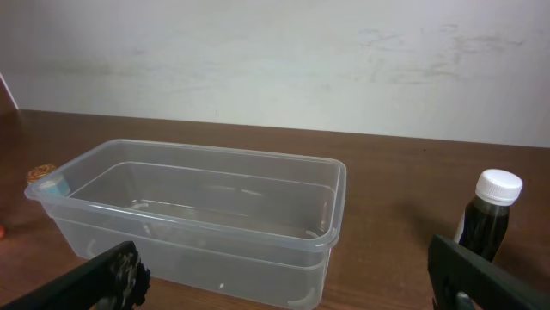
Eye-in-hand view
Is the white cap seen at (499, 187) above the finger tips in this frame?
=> Yes.
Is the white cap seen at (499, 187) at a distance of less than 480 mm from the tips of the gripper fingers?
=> Yes.
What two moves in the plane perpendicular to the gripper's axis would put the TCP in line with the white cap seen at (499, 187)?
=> 198 mm right, then 56 mm down.
